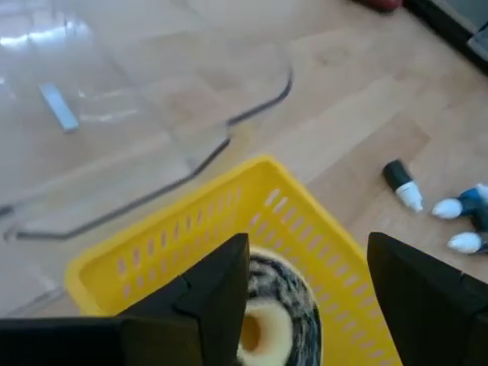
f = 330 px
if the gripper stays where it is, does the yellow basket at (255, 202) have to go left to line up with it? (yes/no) No.
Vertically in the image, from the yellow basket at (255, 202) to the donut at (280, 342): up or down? down
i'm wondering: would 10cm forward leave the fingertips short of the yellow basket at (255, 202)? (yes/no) No.
